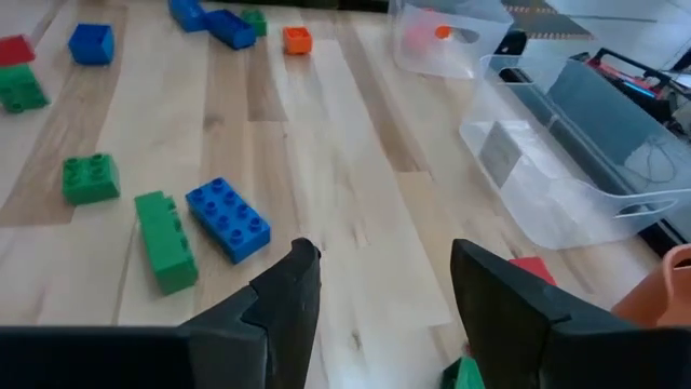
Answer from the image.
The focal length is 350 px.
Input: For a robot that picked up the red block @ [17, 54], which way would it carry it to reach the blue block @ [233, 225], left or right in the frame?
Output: right
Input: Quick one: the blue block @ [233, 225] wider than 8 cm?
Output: no
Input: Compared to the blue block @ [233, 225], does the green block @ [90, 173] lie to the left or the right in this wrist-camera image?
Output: left
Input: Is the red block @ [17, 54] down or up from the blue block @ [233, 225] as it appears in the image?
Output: up
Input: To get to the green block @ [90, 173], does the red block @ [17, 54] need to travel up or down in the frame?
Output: down
